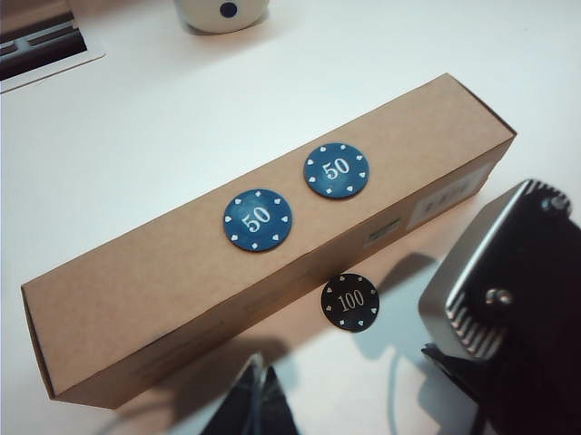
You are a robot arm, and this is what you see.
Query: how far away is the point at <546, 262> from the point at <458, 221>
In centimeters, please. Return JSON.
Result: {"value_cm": 16.8}
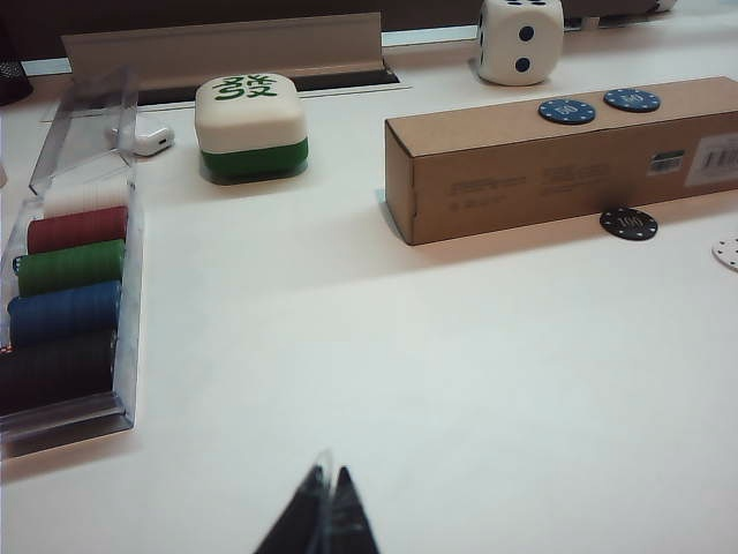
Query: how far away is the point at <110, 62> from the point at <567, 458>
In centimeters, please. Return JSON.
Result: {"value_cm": 64.2}
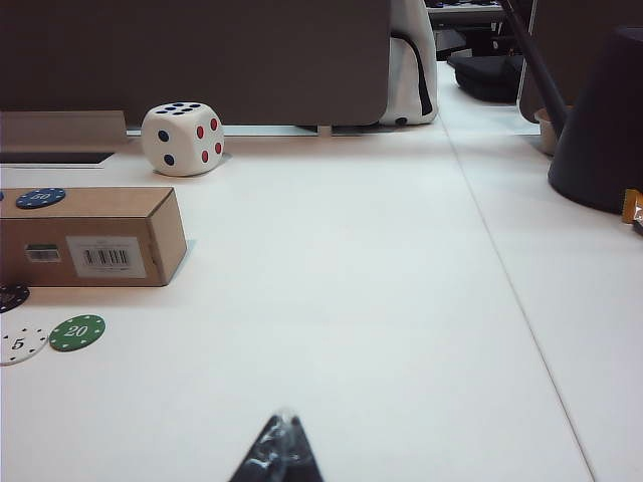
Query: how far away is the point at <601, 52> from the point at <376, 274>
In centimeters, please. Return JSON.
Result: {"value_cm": 33.9}
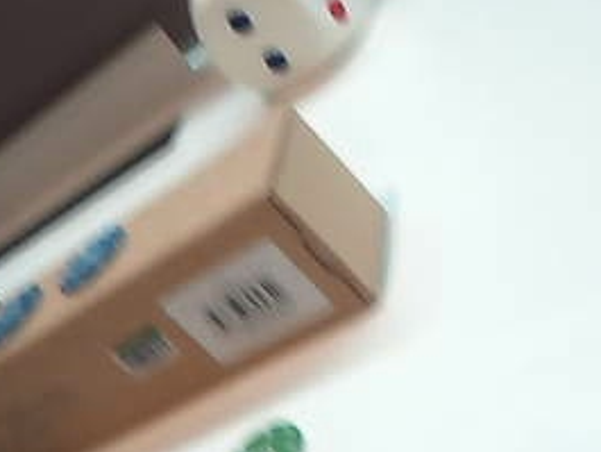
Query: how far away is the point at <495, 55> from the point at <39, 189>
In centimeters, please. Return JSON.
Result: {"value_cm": 51.6}
